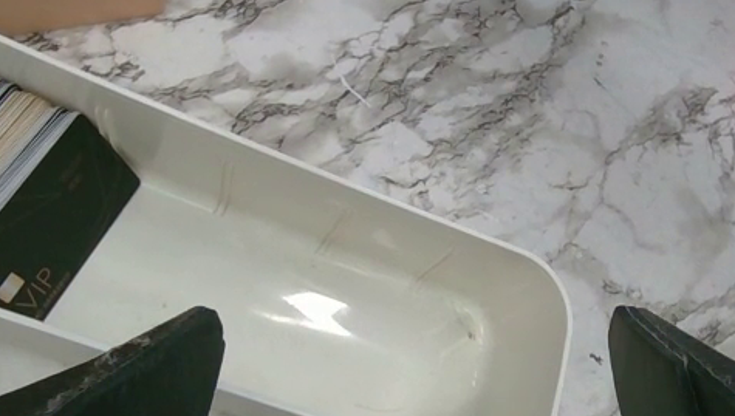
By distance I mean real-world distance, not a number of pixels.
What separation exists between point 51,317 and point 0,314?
0.08 meters

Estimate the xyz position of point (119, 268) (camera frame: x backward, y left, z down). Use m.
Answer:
(-0.331, 0.115, 0.029)

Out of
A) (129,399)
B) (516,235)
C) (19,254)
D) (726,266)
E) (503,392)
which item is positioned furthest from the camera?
(726,266)

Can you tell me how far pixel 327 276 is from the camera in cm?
35.6

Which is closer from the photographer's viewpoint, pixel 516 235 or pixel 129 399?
pixel 129 399

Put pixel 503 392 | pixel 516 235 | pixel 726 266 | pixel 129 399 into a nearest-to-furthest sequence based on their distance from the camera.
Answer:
pixel 129 399 < pixel 503 392 < pixel 516 235 < pixel 726 266

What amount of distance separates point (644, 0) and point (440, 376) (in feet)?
1.12

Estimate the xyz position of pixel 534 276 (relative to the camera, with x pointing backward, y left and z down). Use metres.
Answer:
(-0.308, -0.079, 0.032)

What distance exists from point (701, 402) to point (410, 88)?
0.34 m

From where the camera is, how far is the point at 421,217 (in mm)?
297

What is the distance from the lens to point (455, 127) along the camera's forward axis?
0.41 metres

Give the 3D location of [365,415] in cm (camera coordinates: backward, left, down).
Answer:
(-33.6, 0.0, 10.5)

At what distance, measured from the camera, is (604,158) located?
1.430ft

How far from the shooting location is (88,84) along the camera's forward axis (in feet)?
0.93

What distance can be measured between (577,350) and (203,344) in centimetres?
29.2

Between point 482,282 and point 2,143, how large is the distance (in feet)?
0.72

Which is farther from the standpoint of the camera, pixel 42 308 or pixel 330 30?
pixel 330 30

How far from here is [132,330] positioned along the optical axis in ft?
1.06

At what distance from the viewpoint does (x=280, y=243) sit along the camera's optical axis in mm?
353

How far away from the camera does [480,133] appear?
41.6 centimetres

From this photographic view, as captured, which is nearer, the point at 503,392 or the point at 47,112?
the point at 47,112

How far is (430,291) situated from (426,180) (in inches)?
2.71

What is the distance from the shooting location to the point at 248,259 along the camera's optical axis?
347 millimetres
